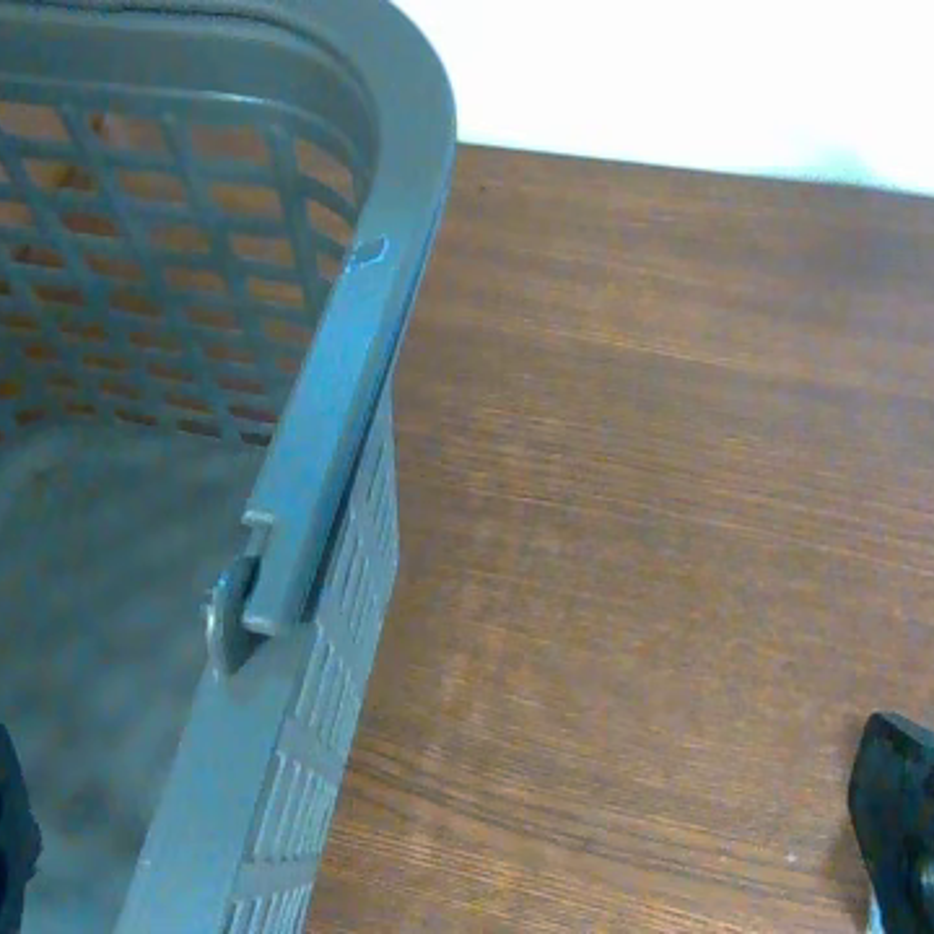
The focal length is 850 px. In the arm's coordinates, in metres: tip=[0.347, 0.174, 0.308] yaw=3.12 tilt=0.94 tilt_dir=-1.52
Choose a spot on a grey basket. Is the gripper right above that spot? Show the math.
Grey basket: pixel (1, 221)
Spot straight below the gripper: (510, 871)
Gap right in the image ≈ -0.196 m
Gap up in the image ≈ 0.232 m
Image right, in the arm's axes = (cos(yaw), sin(yaw)) = (cos(3.12), sin(3.12)) = (-1.000, 0.022)
Image up, in the arm's axes = (-sin(yaw), cos(yaw)) = (-0.022, -1.000)
Move = gap right × image right + gap up × image up = -0.196 × (-1.000, 0.022) + 0.232 × (-0.022, -1.000) = (0.191, -0.236) m
Goal = tip + move = (0.347, 0.174) + (0.191, -0.236) = (0.538, -0.062) m
Distance to move = √(0.191² + (-0.236)²) = 0.304 m
Lined up (within 0.02 m)? 0.304 ≥ 0.02, so no
